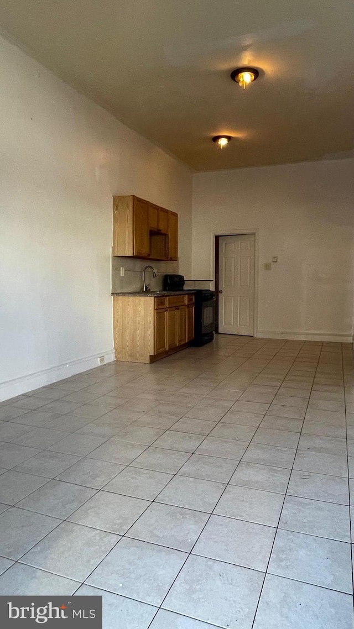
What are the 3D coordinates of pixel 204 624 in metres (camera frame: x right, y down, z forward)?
(0.09, 0.99, 1.34)

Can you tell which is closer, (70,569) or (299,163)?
(70,569)

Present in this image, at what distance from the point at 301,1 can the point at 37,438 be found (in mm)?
3688

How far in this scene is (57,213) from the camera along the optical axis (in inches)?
170

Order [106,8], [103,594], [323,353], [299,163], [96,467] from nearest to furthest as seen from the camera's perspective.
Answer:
[103,594], [96,467], [106,8], [323,353], [299,163]

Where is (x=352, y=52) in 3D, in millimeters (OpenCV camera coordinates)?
(1573, -2358, 3770)

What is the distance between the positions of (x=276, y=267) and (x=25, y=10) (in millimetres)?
5561

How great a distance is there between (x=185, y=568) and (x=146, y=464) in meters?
0.90

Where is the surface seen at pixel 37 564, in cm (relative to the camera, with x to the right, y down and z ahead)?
(-54, 96, 162)

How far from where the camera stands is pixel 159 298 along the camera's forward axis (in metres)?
5.41

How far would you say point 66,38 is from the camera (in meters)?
3.62

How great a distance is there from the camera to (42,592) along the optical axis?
1.47 meters

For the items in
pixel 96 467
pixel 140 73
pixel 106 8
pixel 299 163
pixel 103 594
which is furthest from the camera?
pixel 299 163

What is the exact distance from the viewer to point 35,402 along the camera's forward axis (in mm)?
3660

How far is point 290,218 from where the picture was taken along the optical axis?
7.50 m

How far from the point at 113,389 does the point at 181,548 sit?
8.03ft

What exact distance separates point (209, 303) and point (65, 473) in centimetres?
498

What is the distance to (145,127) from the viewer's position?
5.70 m

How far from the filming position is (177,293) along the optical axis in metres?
6.04

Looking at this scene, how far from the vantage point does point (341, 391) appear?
4070 mm

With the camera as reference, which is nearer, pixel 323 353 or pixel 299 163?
pixel 323 353

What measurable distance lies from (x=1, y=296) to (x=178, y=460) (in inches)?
85.4
